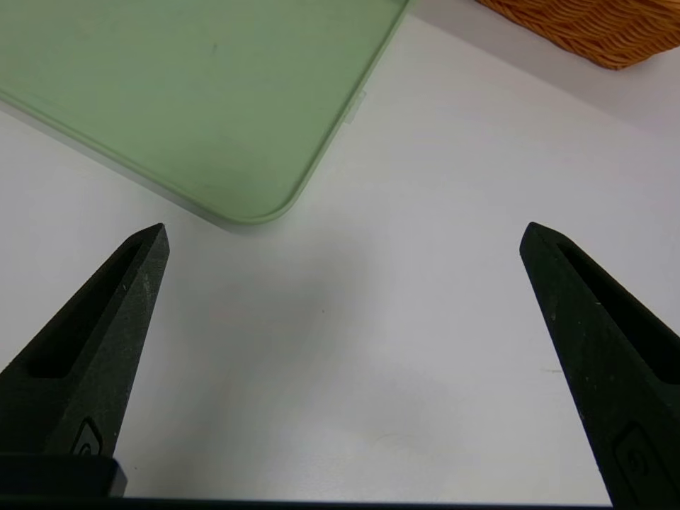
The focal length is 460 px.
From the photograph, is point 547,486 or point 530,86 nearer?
point 547,486

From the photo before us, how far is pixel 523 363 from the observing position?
0.968 feet

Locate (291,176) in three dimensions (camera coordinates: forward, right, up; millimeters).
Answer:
(302, -33, 52)

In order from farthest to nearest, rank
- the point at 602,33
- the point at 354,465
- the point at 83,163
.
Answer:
the point at 602,33, the point at 83,163, the point at 354,465

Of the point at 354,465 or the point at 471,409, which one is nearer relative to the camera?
the point at 354,465

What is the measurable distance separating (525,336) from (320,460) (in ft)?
0.491

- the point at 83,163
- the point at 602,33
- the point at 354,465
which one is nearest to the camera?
the point at 354,465

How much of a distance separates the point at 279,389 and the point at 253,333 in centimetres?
3.6

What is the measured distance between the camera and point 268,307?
27.5 centimetres

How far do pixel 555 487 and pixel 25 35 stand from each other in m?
0.445

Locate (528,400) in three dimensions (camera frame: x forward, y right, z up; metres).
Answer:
(0.288, 0.114, -0.089)

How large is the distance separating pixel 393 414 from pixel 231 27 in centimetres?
28.6

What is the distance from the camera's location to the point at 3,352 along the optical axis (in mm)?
239

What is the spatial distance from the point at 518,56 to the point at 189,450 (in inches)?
14.46

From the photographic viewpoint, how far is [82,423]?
0.065 metres

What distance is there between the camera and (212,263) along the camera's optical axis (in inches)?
10.87

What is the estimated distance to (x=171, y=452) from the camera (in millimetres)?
241

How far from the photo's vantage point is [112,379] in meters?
0.078

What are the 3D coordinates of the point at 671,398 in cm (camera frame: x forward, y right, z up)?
(7.3, 5.0, -2.2)

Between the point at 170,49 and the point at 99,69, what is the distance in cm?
5.0

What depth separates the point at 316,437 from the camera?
0.846 ft

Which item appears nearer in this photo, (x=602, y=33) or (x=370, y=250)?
(x=370, y=250)

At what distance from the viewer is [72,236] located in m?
0.265
